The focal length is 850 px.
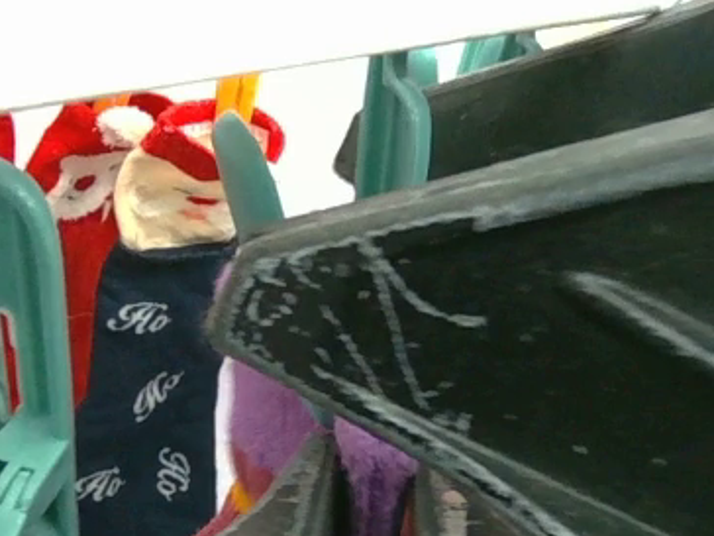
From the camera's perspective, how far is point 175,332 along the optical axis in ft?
1.22

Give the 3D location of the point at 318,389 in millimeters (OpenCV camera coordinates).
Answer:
(-4, 12, 83)

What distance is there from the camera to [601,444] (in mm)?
79

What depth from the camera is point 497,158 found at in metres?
0.15

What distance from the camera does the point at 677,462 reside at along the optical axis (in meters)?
0.08

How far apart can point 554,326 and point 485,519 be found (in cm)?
3.5

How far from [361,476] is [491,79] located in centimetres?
6.9

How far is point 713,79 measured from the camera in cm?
13.8

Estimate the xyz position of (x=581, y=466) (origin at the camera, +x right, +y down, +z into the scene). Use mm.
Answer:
(22, 19, 80)

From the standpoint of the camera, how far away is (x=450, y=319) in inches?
3.04

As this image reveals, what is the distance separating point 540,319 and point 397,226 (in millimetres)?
15

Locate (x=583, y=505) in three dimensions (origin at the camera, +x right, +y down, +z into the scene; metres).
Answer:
(0.022, 0.023, 0.081)

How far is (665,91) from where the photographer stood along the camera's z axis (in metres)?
0.14

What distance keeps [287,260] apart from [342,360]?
0.036ft

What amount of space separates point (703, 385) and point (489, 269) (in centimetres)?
2.2

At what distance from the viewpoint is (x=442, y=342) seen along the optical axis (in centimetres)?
7.8

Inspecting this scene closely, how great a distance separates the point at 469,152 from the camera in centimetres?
14.8
